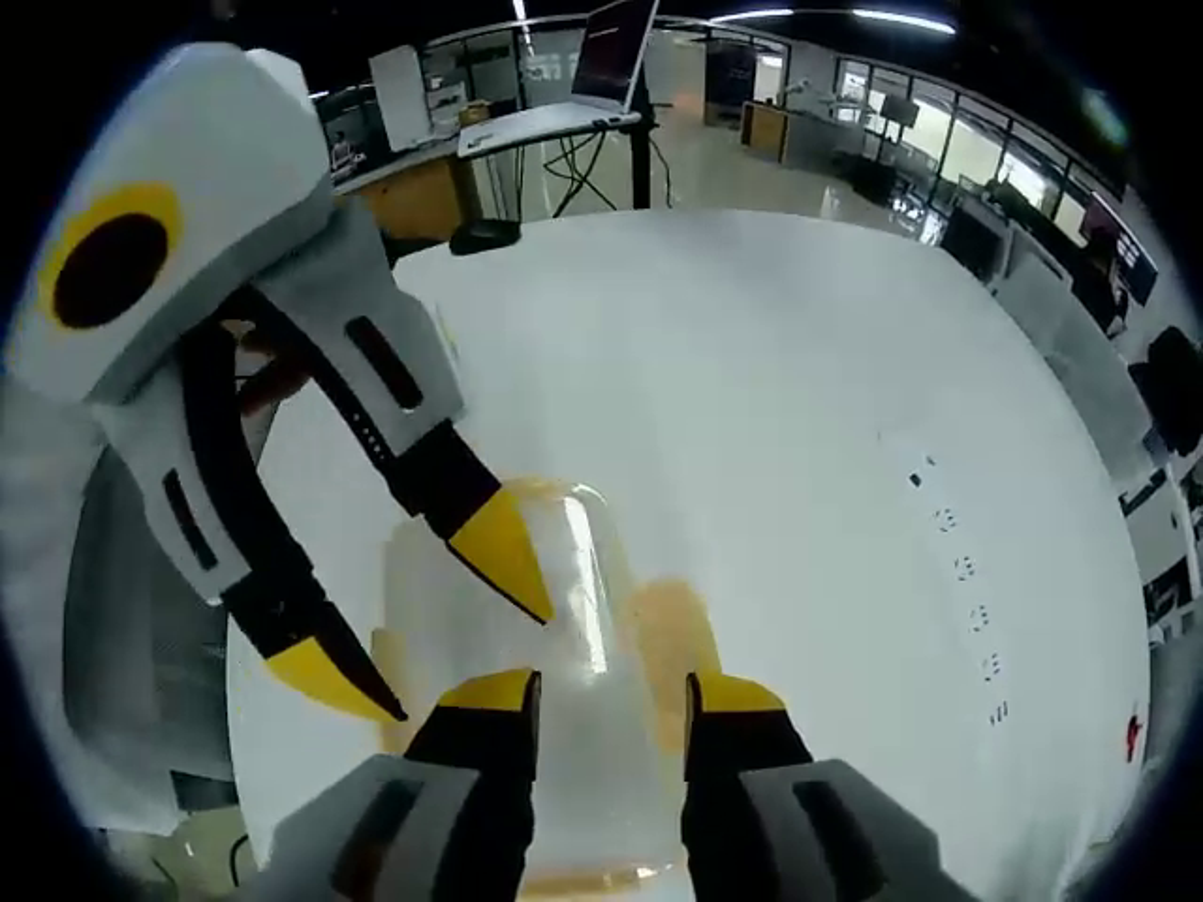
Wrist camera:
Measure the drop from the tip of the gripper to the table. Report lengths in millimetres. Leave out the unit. 84
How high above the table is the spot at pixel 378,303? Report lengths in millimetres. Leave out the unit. 181
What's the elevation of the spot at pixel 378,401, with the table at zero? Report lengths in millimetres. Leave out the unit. 165
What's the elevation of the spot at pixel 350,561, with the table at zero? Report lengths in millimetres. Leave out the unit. 0
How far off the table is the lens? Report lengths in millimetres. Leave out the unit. 222
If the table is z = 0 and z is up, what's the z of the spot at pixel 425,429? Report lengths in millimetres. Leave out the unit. 156
